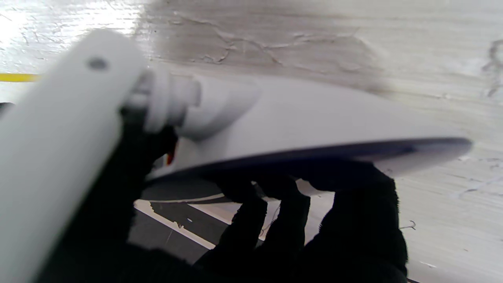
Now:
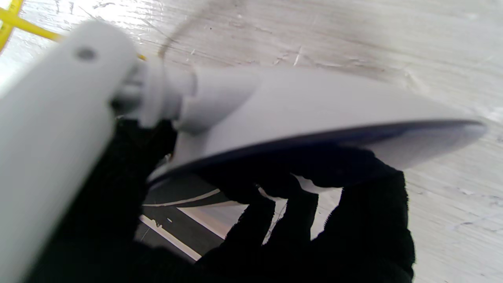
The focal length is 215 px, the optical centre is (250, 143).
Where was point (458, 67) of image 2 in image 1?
[413, 21]
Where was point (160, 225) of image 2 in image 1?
[182, 226]
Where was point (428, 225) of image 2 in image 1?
[430, 196]
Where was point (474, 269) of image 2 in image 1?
[492, 235]
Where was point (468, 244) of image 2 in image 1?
[478, 211]
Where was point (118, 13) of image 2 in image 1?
[73, 33]
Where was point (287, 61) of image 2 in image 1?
[235, 50]
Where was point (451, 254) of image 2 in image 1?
[462, 223]
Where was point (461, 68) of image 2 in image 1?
[417, 22]
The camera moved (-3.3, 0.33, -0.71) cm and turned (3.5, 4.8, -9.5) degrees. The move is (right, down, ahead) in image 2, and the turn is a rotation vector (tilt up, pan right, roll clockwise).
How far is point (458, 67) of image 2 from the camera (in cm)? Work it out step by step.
Match in image 1: (413, 21)
Lens distortion: small
With the camera's turn undone = (413, 21) rotated by (-3.5, -4.8, 9.5) degrees = (397, 69)
Disparity in x = 397 - 458 = -61 px
Pixels from centre = 397 - 250 = 147 px
Depth = (focal length * move right - pixels from centre * move ahead) / disparity = (215 * (-3.3) - 147 * (-0.71)) / (-61) = (-709.5 - (-104.37)) / (-61) = -605.13 / (-61) = 9.9 cm
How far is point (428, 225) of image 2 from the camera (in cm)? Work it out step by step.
Match in image 1: (430, 196)
Lens distortion: small
With the camera's turn undone = (430, 196) rotated by (-3.5, -4.8, 9.5) degrees = (393, 233)
Disparity in x = 393 - 428 = -35 px
Pixels from centre = 393 - 250 = 143 px
Depth = (focal length * move right - pixels from centre * move ahead) / disparity = (215 * (-3.3) - 143 * (-0.71)) / (-35) = (-709.5 - (-101.53)) / (-35) = -607.97 / (-35) = 17.4 cm
